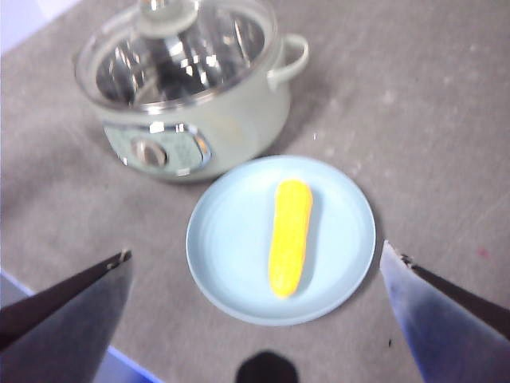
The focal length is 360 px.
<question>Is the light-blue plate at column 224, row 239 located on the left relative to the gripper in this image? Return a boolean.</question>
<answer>true</answer>
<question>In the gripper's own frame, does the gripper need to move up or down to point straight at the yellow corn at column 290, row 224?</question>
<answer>In the gripper's frame, the vertical direction toward the yellow corn at column 290, row 224 is down.</answer>
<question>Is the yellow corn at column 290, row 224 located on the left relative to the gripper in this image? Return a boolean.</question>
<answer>false</answer>
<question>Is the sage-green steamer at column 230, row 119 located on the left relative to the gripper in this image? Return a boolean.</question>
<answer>true</answer>
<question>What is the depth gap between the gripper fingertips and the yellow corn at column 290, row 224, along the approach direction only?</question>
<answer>213 mm along the approach axis.</answer>
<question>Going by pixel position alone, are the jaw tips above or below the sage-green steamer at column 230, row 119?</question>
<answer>The jaw tips appear below the sage-green steamer at column 230, row 119 in the frame.</answer>
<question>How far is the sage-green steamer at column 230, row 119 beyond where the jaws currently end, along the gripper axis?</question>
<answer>Still 266 mm.</answer>
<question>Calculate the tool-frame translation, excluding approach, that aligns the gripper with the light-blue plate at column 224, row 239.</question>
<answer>You'd move 41 mm to the left and 125 mm down.</answer>
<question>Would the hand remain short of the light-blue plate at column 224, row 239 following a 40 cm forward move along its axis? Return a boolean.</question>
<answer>false</answer>
